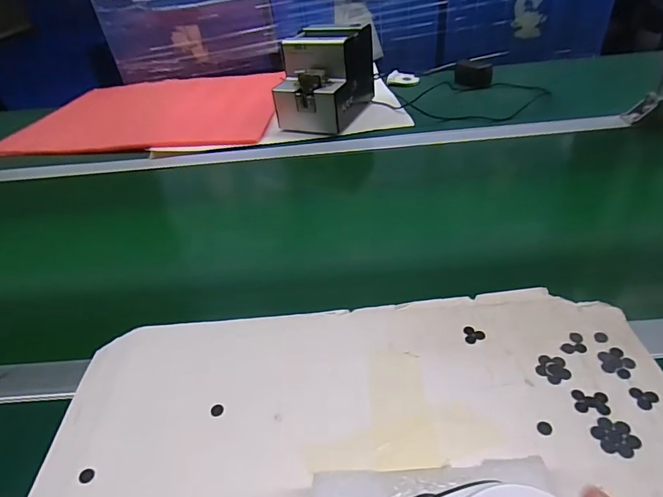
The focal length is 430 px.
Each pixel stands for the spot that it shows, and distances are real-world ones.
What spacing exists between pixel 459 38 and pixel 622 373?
96.5 centimetres

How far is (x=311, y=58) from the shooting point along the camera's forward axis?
783 millimetres

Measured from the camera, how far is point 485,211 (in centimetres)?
122.0

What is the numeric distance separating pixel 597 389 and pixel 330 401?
214 mm

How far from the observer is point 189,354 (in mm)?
410

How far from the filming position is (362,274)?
135.0 centimetres

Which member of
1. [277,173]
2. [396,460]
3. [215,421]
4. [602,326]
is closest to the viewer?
[396,460]

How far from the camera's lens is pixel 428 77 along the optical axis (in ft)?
3.227

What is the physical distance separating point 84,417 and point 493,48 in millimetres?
1159

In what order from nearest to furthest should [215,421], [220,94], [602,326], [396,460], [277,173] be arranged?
1. [396,460]
2. [215,421]
3. [602,326]
4. [220,94]
5. [277,173]

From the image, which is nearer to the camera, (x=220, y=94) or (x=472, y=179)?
(x=220, y=94)

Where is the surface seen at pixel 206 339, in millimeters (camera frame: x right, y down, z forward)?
(-121, 88, 419)

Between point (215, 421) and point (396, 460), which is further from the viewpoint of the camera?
point (215, 421)

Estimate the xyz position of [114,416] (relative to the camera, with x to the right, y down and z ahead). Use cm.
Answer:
(-18.2, 14.1, 36.4)

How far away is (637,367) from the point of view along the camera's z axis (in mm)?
355

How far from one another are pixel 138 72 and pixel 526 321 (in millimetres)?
1101

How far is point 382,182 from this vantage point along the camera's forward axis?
127.7 cm

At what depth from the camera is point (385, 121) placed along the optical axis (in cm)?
80.0

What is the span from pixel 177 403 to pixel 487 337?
28.0 centimetres

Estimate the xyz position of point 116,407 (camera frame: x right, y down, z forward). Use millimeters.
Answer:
(-185, 136, 371)

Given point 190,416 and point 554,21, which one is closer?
point 190,416

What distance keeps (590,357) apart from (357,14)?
0.960 m

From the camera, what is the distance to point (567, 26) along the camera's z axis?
41.90 inches
